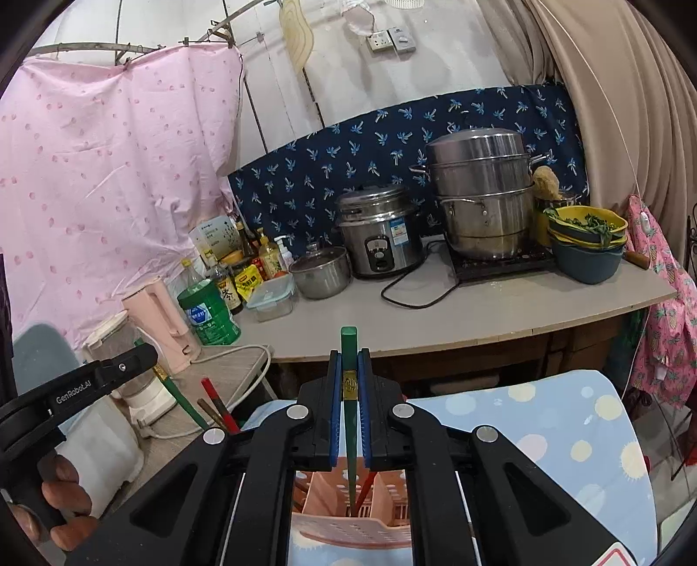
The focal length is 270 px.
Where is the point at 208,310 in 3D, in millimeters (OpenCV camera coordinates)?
(-381, 48, 654)

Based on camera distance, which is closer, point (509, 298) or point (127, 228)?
point (509, 298)

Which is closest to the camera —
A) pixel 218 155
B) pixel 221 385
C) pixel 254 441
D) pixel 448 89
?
pixel 254 441

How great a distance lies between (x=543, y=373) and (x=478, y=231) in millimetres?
465

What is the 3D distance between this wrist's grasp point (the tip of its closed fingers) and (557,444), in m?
0.346

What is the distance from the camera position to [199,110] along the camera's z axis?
775mm

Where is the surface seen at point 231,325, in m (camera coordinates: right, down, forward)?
(-0.340, 0.095, 0.721)

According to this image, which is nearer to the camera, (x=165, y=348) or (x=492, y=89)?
(x=165, y=348)

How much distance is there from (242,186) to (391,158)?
647 millimetres

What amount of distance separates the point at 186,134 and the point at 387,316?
95.9cm

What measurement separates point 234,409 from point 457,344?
48.3 centimetres

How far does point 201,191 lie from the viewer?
897 mm

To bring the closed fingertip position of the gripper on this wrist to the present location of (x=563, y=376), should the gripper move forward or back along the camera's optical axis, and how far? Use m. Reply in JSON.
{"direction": "forward", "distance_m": 0.203}

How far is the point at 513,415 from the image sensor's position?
12.59 inches

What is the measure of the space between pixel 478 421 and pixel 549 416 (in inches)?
4.56

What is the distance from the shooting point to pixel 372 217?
726 mm

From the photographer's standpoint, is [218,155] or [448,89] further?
[218,155]

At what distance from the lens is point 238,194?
1079 millimetres

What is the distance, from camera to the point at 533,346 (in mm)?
555

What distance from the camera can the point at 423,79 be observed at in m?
0.783

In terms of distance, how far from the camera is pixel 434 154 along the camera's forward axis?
58.3 cm

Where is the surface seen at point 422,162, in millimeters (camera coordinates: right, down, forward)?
(257, -463, 858)

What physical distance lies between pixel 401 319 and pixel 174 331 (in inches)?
21.80

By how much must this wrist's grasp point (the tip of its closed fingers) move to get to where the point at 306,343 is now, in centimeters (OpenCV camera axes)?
(-10.2, 8.1, 48.5)

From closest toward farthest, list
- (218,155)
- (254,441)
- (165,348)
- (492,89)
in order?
(254,441), (165,348), (492,89), (218,155)

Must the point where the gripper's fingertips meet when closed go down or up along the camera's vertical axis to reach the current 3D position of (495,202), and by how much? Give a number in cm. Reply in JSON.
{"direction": "up", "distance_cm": 24.2}

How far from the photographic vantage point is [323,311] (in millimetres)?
737
